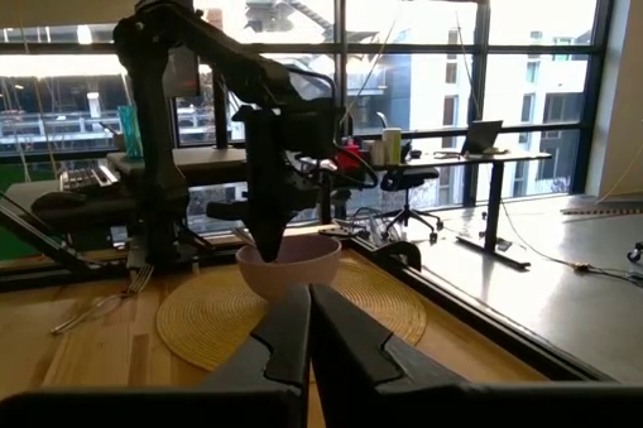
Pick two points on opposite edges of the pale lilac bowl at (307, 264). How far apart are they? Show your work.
Real size ≈ 13.0 cm
Opposite edges: (243, 277), (339, 257)
Apparent size = sqrt((339 - 243)^2 + (277 - 257)^2) = 98 px
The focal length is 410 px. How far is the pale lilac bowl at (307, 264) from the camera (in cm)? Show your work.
Distance from the camera = focal length * real size / apparent size = 410 * 13.0 / 98 = 54.4 cm
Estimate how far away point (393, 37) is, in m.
3.55
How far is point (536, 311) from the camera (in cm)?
221.3
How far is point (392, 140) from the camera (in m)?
2.44
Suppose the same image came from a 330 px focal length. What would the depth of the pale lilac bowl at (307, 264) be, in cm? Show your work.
Distance from the camera = focal length * real size / apparent size = 330 * 13.0 / 98 = 43.8 cm
